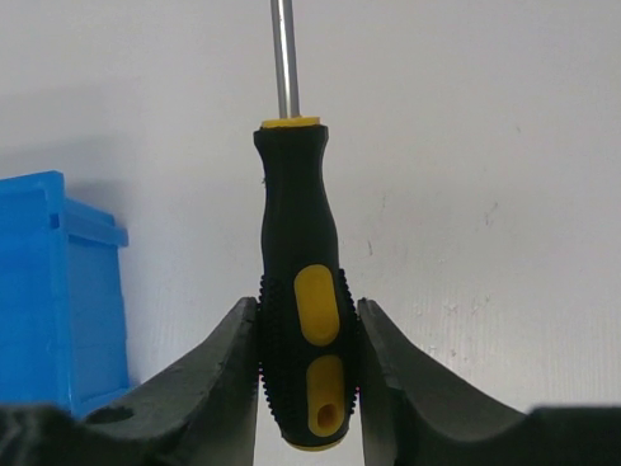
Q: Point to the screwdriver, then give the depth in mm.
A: (297,226), 128 mm
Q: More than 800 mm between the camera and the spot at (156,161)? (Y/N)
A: N
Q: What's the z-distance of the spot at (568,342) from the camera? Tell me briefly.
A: Depth: 439 mm.
